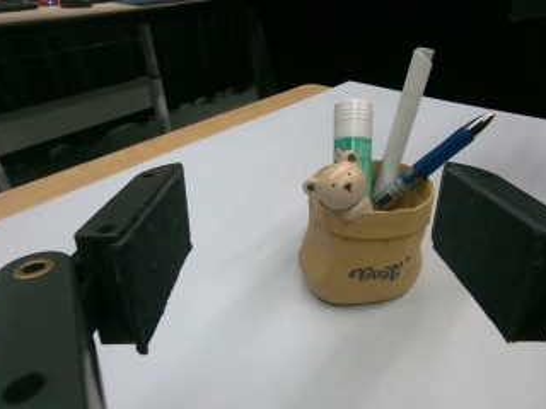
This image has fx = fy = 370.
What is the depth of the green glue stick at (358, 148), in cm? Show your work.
Actual size ≈ 2.3 cm
Edge pixels: (335, 148), (371, 148)
Size in the image = 371 - 335 = 36 px
Depth = focal length * actual size / size in the image = 370 * 2.3 / 36 = 23.6 cm
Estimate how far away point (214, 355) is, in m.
0.23
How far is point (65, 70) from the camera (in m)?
1.80
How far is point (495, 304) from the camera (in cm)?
8.7
